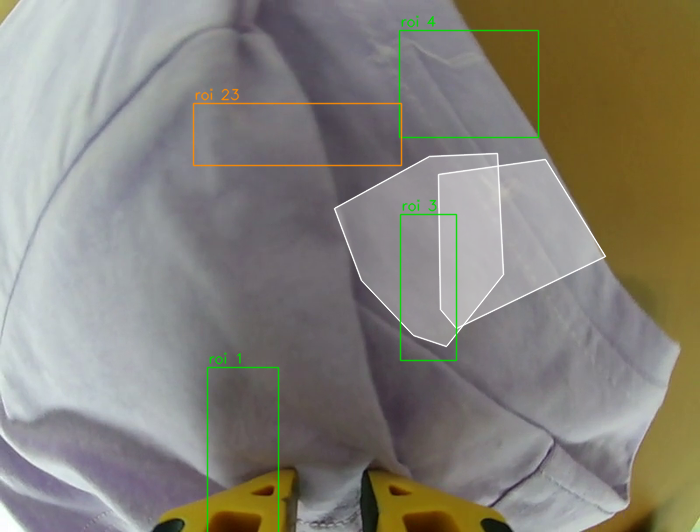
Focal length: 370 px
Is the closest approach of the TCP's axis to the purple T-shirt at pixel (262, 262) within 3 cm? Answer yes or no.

no

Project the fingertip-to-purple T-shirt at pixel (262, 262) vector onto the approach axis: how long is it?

1.1 cm

